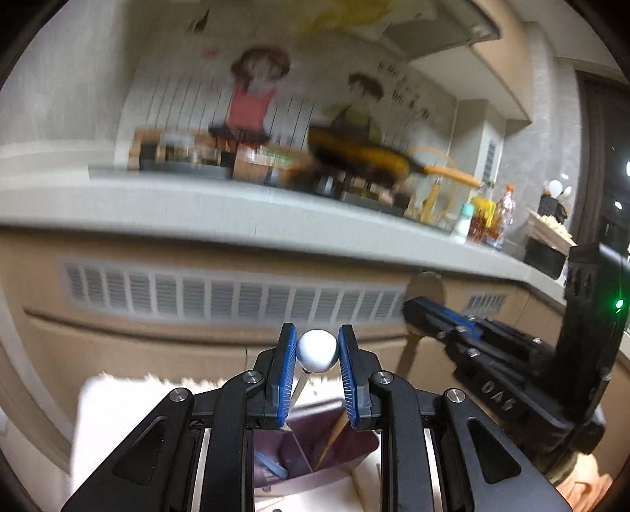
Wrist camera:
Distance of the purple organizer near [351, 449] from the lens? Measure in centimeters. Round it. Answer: About 26 centimeters from the camera.
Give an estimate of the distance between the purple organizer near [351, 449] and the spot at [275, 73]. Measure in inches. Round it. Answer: Around 38 inches.
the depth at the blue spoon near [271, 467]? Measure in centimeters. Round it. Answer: The blue spoon near [271, 467] sits about 23 centimeters away.
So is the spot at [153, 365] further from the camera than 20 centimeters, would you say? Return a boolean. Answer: True
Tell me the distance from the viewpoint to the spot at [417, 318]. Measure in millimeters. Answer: I'd say 159 millimeters.
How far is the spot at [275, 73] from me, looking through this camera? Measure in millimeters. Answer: Maybe 607 millimeters.
